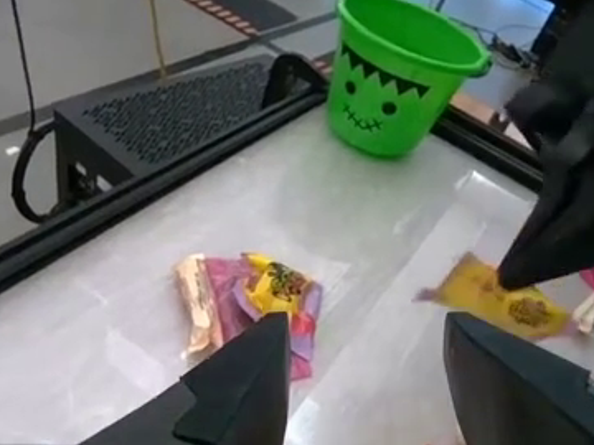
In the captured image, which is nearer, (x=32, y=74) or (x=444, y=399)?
(x=444, y=399)

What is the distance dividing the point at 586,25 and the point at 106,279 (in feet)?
1.079

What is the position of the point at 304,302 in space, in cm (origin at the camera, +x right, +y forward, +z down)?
(0.6, 39.3, 5.9)

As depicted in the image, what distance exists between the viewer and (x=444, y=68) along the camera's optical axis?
20.12 inches

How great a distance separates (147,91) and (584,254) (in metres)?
1.017

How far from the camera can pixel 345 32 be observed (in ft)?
1.789

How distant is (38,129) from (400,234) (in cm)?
105.2

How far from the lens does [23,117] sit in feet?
6.356

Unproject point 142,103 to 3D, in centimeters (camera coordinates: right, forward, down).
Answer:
(-30.5, 108.8, -23.6)

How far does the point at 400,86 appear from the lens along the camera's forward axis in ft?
1.747

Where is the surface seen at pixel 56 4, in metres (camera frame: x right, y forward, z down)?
(-1.162, 2.693, -1.058)

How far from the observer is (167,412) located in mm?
65

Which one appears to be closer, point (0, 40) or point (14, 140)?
point (14, 140)

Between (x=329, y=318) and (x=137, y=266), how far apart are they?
0.149 meters

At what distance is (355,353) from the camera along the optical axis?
0.391m

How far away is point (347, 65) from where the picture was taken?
1.829ft

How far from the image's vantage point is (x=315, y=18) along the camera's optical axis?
141.11 inches

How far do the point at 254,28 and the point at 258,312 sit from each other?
3082 millimetres

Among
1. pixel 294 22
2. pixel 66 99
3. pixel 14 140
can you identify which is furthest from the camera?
pixel 294 22

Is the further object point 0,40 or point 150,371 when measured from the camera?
point 0,40

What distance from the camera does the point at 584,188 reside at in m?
0.264

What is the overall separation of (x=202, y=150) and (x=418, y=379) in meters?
0.281

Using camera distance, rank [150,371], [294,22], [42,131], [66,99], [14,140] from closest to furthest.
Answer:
[150,371], [42,131], [14,140], [66,99], [294,22]
